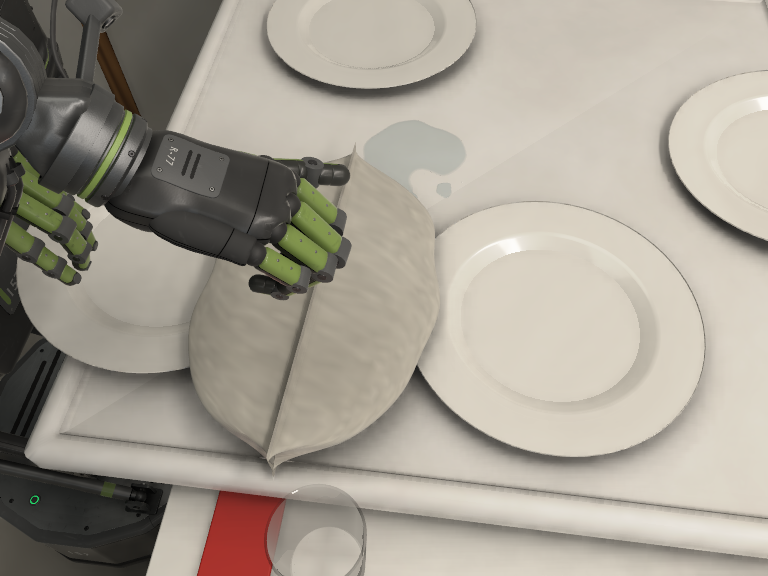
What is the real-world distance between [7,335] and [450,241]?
0.587m

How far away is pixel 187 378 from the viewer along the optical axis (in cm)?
61.8

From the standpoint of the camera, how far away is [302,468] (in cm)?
56.0

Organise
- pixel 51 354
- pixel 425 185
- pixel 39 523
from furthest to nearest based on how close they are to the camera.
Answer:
pixel 51 354 → pixel 39 523 → pixel 425 185

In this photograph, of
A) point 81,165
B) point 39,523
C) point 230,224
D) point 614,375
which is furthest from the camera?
point 39,523

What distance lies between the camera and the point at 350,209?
2.193 ft

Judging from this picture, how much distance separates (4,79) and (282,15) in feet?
2.075

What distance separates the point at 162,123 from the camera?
82.08 inches

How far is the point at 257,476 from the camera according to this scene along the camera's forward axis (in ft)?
1.825

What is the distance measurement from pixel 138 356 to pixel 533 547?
15.16 inches

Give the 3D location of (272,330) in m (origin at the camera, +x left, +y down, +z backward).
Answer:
(0.099, 0.038, -0.590)

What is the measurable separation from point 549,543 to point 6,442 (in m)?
0.995

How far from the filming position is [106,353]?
60.6cm

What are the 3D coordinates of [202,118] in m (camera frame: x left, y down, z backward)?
(0.222, -0.207, -0.815)

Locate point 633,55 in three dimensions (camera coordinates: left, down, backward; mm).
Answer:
(-326, -304, -871)

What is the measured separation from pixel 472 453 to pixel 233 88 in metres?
0.548

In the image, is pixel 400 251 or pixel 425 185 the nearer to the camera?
pixel 400 251

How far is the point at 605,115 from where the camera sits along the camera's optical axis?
0.808m

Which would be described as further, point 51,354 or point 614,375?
point 51,354

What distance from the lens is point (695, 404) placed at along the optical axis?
0.597 meters

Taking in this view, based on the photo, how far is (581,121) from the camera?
803mm

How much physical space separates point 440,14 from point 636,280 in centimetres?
47.4

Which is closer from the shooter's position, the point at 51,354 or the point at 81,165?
the point at 81,165
